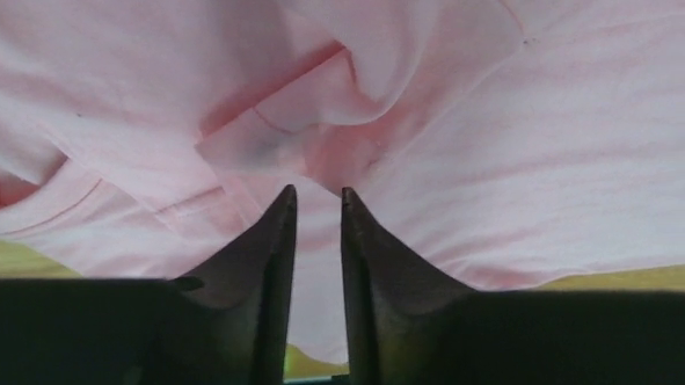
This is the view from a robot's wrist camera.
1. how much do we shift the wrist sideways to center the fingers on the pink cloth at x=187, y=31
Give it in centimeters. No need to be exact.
left by 4 cm
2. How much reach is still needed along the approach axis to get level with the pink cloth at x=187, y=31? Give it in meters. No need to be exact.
approx. 0.03 m
